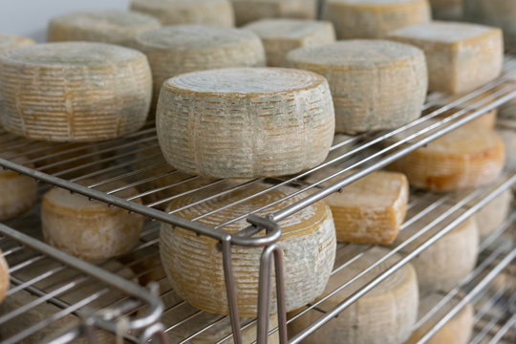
closest between the spot at pixel (65, 27) and the spot at pixel (205, 160)	The spot at pixel (205, 160)
the small cheese round seen at (246, 121) depth (from camera)	996 mm
dist the spot at pixel (205, 160) to the small cheese round seen at (246, 121)	63 mm
distance from camera to the spot at pixel (353, 256)	1253 mm
